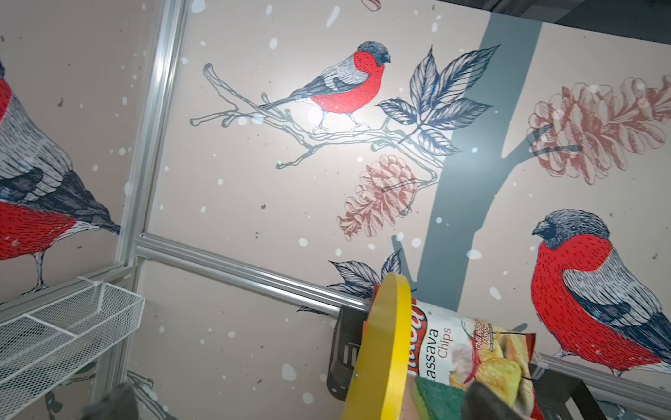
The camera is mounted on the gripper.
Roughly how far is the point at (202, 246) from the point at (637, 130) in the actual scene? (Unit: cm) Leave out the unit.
79.1

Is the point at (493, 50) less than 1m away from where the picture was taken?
Yep.

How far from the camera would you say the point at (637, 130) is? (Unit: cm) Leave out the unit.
61.5

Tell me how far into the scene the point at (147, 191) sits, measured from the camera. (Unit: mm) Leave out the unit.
592

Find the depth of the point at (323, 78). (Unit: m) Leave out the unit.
0.608

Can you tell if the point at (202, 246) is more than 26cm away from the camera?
Yep.

